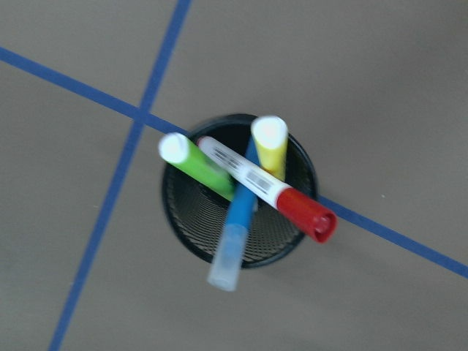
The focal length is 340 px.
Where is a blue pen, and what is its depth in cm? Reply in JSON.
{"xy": [223, 276], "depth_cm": 17.2}
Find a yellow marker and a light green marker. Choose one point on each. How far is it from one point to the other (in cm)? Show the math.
Yellow marker: at (268, 128), depth: about 16.9 cm
Light green marker: at (178, 150), depth: about 16.8 cm
Offset in the image plane: about 4.7 cm
Depth offset = 16.9 - 16.8 = 0.1 cm
Straight-line distance = sqrt(offset in the image plane^2 + depth offset^2) = sqrt(4.7^2 + 0.1^2) = 4.7 cm
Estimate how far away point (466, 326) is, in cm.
31.5
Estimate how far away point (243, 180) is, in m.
0.200
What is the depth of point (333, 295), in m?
0.319
